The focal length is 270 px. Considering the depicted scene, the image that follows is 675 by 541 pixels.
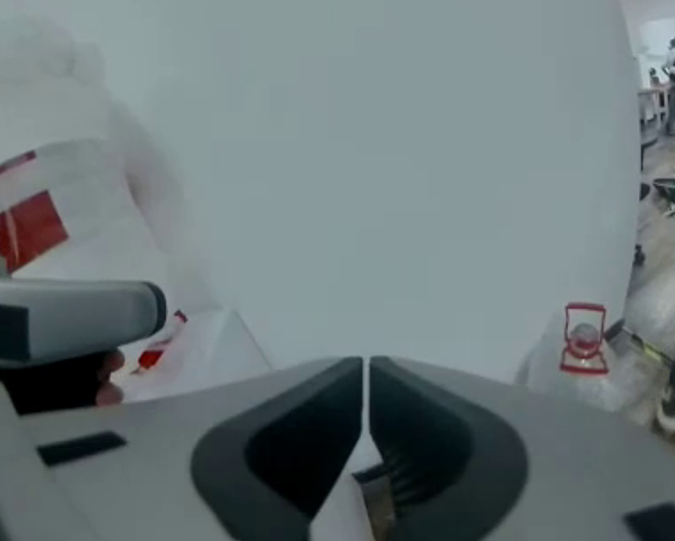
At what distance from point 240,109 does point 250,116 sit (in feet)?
0.067

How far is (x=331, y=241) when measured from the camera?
469 millimetres

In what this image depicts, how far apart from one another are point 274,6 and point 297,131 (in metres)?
0.207

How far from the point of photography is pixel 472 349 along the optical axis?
0.648m

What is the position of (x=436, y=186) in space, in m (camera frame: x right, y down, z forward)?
(0.181, -0.151, 0.454)

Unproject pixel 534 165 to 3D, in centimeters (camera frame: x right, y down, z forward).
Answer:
(42.8, -21.8, 46.3)

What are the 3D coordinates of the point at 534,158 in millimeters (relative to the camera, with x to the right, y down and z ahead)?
(424, -231, 455)

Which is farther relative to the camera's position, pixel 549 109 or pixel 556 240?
pixel 556 240

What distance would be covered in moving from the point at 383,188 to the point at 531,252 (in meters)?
0.419

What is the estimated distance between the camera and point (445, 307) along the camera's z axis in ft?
1.882

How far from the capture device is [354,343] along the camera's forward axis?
570mm

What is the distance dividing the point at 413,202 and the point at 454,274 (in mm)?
190

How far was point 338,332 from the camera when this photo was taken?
551 mm

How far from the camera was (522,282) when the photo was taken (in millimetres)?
590

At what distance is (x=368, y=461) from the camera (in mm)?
790

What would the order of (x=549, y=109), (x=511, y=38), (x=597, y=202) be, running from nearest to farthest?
(x=511, y=38), (x=549, y=109), (x=597, y=202)

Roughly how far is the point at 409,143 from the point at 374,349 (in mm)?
427

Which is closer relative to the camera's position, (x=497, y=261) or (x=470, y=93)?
(x=470, y=93)

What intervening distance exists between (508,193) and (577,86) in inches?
13.48

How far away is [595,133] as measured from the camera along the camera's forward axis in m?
0.448

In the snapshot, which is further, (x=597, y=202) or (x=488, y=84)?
(x=597, y=202)

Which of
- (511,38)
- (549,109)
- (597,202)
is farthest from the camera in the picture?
(597,202)

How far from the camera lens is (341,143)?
400 millimetres
